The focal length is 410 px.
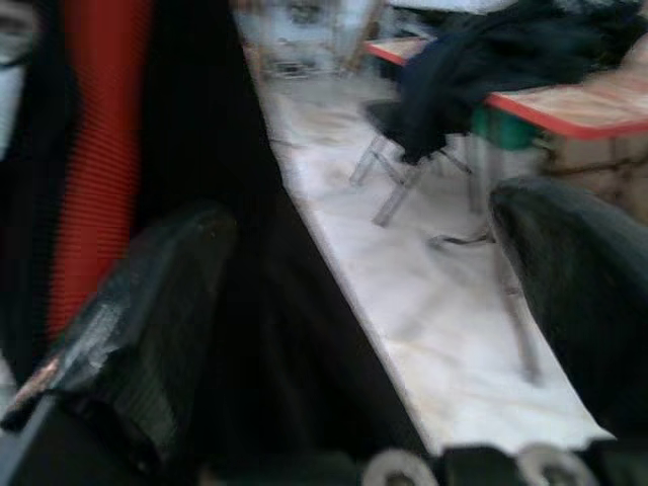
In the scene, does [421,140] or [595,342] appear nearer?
[595,342]

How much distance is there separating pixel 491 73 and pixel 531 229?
0.92 m

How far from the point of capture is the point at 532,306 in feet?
0.29

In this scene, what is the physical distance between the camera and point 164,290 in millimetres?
66

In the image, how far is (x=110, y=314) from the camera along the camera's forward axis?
0.07 meters

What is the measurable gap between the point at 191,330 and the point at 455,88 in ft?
3.06

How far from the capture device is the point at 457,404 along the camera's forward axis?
3.236 ft

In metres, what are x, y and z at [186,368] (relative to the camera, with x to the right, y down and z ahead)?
(-0.025, 0.023, 0.073)

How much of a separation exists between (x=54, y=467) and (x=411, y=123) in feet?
3.05

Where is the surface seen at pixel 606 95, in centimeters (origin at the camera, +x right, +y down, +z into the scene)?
(54.8, -27.6, 79.0)

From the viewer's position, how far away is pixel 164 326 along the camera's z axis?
6.7 cm

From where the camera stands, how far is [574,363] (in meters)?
0.08

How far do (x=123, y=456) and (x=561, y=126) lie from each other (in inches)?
34.84

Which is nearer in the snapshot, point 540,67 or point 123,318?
point 123,318

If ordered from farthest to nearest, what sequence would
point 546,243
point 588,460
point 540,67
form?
point 540,67
point 546,243
point 588,460

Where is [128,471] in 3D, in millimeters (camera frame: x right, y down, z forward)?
(-34, 40, 70)

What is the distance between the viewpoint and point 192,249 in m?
0.08

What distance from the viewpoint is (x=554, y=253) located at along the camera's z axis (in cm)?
7.6

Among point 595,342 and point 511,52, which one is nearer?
point 595,342

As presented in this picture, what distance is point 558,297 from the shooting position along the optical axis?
3.03 inches

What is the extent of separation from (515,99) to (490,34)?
16.4 cm

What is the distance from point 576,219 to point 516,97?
0.88 meters

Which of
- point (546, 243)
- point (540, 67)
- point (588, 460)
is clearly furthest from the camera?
point (540, 67)
